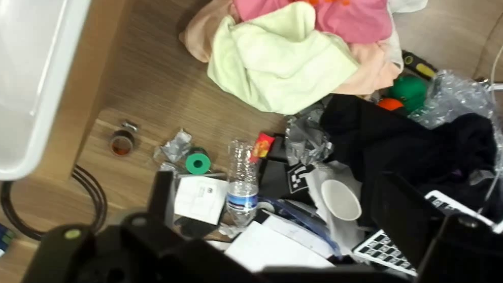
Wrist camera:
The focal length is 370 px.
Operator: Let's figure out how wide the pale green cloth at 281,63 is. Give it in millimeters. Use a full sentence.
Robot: In reality, the pale green cloth at 281,63 is 180 mm wide.
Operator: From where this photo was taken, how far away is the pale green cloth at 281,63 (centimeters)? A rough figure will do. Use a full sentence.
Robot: The distance from the camera to the pale green cloth at 281,63 is 60 cm.
